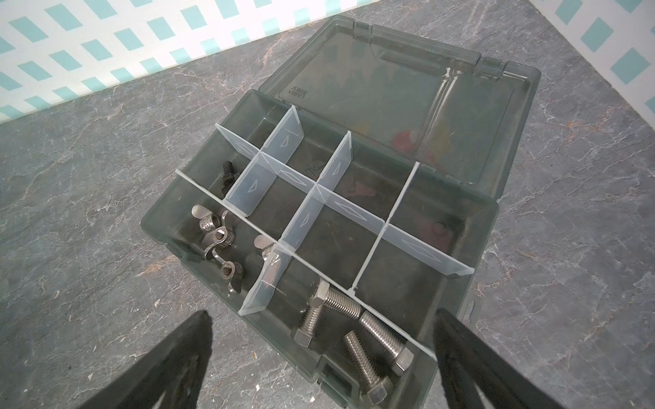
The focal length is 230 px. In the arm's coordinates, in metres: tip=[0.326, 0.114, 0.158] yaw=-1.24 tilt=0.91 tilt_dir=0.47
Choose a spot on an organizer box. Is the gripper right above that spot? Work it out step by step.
Organizer box: at (156, 227)
Where the gripper would land: (344, 317)
Gap right in the picture ≈ -0.201 m
Gap up in the picture ≈ 0.084 m
Picture right, in the arm's axes = (cos(yaw), sin(yaw)) = (cos(-1.24), sin(-1.24)) = (0.325, -0.946)
Picture up, in the arm's axes = (-sin(yaw), cos(yaw)) = (0.946, 0.325)
Move = gap right × picture right + gap up × picture up = -0.201 × (0.325, -0.946) + 0.084 × (0.946, 0.325) = (0.014, 0.217) m
Goal = tip + move = (0.326, 0.114) + (0.014, 0.217) = (0.340, 0.331) m
Length of the move = √(0.014² + 0.217²) = 0.217 m
Lined up (within 0.02 m)? 0.217 ≥ 0.02, so no
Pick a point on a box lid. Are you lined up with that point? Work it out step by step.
Box lid: at (408, 106)
Where the gripper would land: (344, 317)
Gap right in the picture ≈ 0.094 m
Gap up in the picture ≈ 0.234 m
Picture right, in the arm's axes = (cos(yaw), sin(yaw)) = (cos(-1.24), sin(-1.24)) = (0.325, -0.946)
Picture up, in the arm's axes = (-sin(yaw), cos(yaw)) = (0.946, 0.325)
Move = gap right × picture right + gap up × picture up = 0.094 × (0.325, -0.946) + 0.234 × (0.946, 0.325) = (0.252, -0.013) m
Goal = tip + move = (0.326, 0.114) + (0.252, -0.013) = (0.578, 0.101) m
Length of the move = √(0.252² + (-0.013)²) = 0.252 m
Lined up (within 0.02 m)? 0.252 ≥ 0.02, so no
